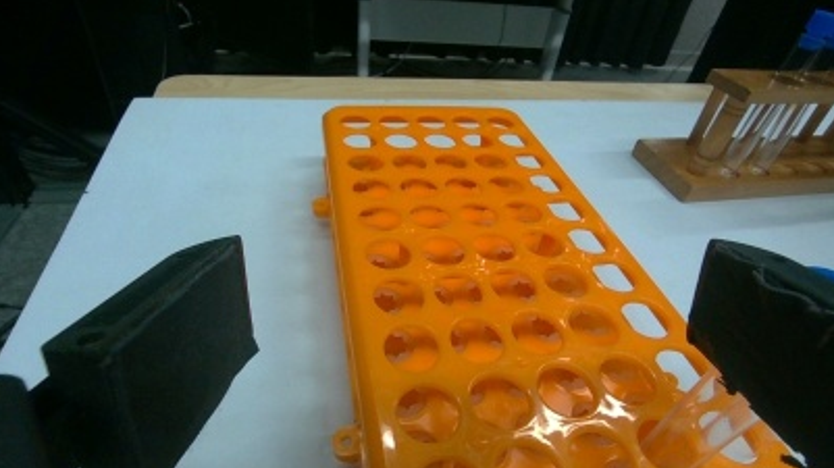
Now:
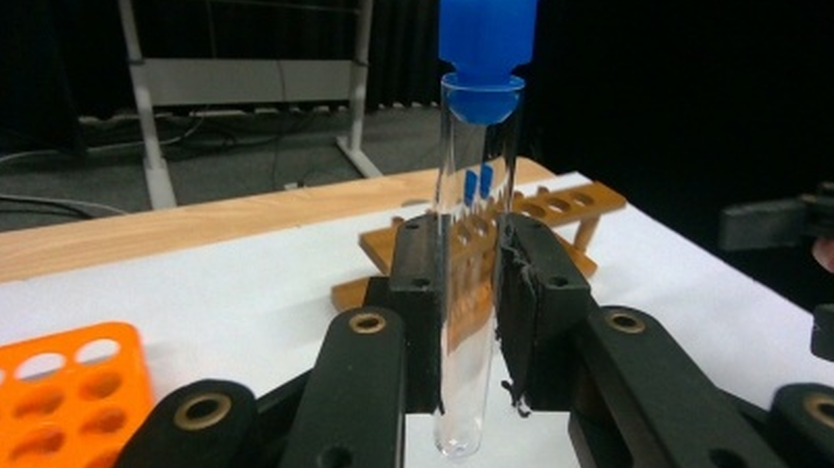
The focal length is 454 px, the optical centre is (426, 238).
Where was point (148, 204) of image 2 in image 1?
hidden
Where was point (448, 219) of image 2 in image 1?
moved
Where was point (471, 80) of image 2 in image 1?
moved
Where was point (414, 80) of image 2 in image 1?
[608, 37]
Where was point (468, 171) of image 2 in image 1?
moved
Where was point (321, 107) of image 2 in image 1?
[508, 59]
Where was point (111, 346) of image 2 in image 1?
hidden
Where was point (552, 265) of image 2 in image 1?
on the gripper
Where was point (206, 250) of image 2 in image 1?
[512, 104]
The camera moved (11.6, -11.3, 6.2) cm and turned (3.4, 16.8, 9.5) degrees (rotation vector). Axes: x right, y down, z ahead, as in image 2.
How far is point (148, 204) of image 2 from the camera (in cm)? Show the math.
Same point in image 1: hidden, so can't triangulate
Depth ~ 145.1 cm
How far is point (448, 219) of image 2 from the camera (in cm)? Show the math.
Same point in image 1: it moved, so can't triangulate
Depth ~ 7.8 cm
